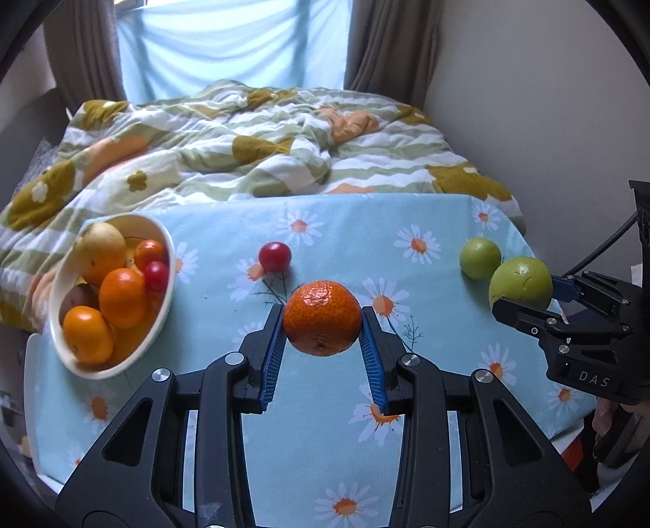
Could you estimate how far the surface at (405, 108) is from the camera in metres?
0.963

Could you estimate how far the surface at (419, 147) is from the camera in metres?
0.752

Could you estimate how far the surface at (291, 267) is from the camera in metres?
0.259

